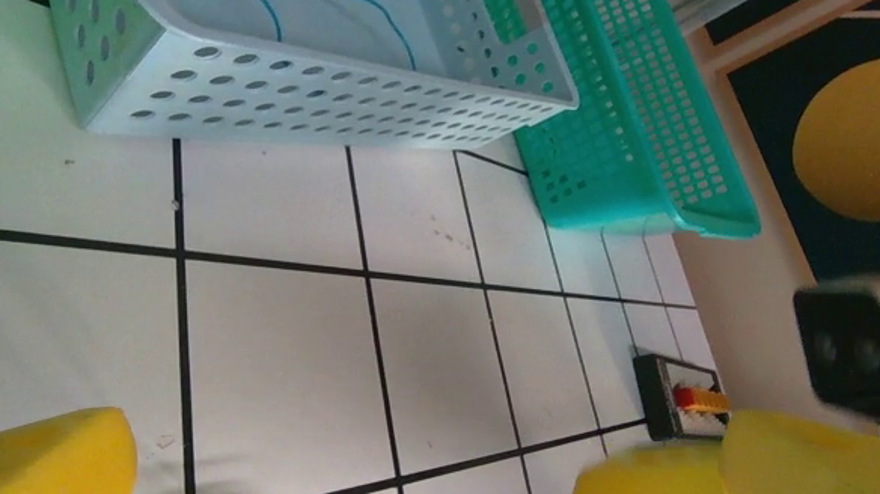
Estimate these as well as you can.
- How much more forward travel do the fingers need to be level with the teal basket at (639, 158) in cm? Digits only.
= 29.7
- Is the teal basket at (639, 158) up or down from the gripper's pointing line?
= down
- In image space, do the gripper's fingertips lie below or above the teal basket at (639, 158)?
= below
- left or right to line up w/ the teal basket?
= right
